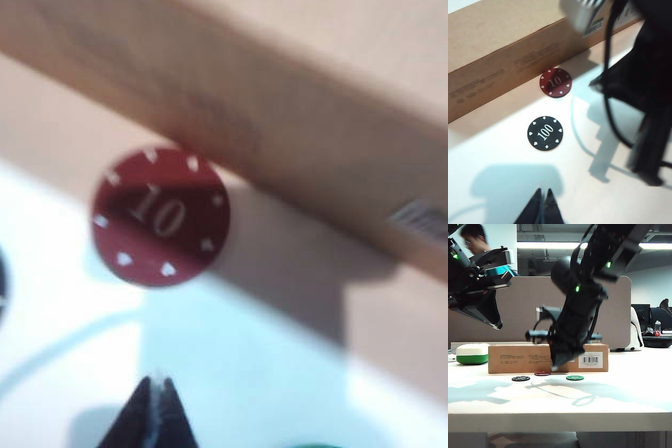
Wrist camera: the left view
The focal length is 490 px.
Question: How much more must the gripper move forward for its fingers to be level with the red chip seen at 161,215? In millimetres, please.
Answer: 47

